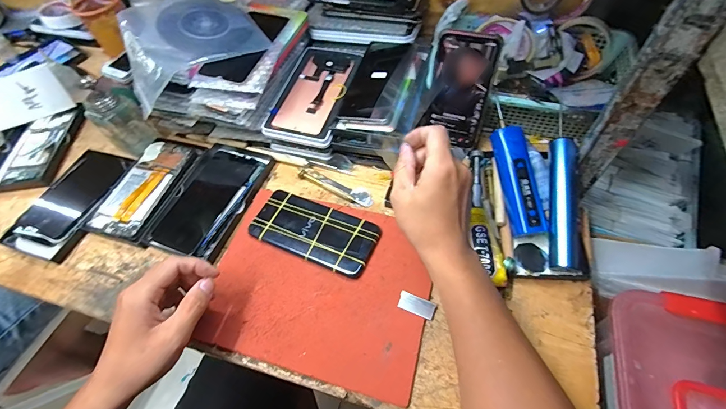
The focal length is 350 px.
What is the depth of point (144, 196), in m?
0.489
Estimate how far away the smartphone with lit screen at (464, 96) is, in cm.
45.8
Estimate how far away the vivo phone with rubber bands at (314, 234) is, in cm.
44.1
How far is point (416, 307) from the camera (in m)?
0.377
